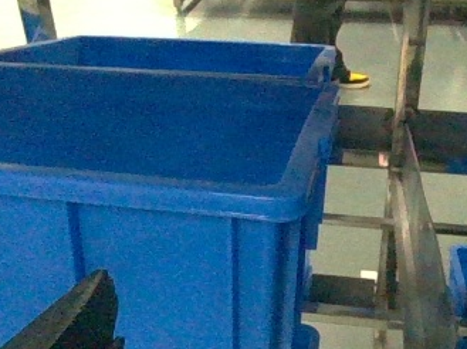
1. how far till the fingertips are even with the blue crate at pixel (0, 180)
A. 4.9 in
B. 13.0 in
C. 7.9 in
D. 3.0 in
C
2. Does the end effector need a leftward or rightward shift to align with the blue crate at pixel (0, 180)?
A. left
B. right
A
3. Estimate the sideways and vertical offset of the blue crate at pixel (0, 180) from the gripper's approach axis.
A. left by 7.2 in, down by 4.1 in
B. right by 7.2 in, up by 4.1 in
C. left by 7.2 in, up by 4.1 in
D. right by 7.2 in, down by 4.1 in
A
